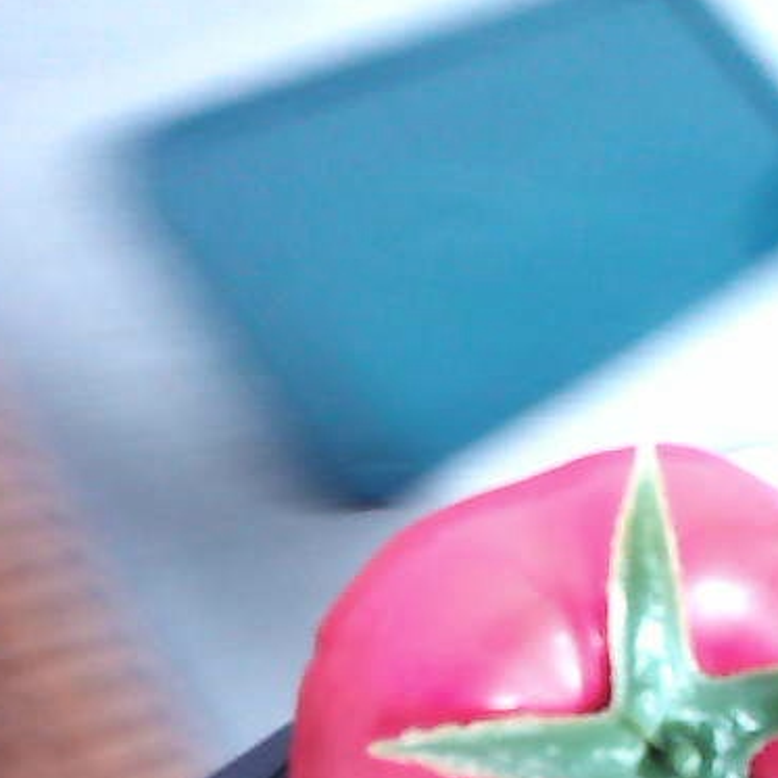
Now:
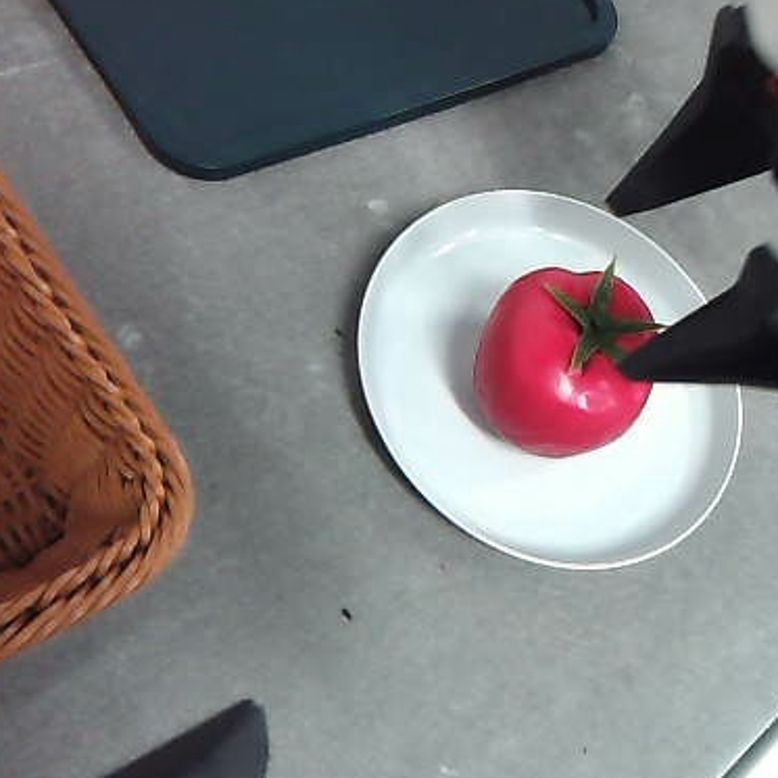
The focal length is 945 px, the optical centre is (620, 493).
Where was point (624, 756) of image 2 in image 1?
out of view
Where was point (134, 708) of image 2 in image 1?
out of view
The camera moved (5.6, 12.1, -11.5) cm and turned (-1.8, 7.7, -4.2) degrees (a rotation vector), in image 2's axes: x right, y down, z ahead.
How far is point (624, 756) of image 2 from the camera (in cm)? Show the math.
In image 1: out of view, so can't triangulate
Estimated depth ≈ 40.7 cm
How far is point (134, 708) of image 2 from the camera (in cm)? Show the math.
In image 1: out of view, so can't triangulate
Estimated depth ≈ 33.5 cm
